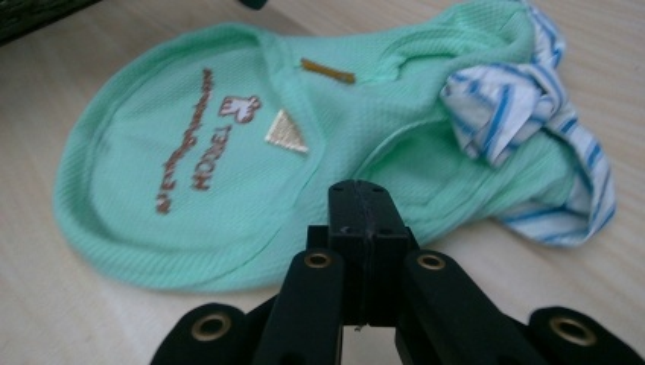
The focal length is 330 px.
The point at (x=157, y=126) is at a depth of 19.0 cm.
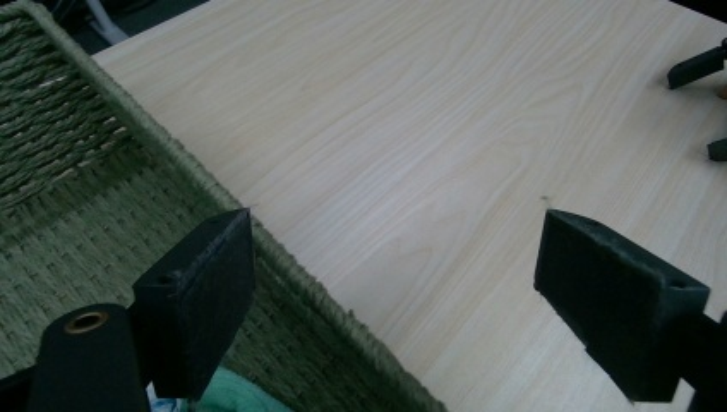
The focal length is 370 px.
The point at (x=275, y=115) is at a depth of 32.2 cm.
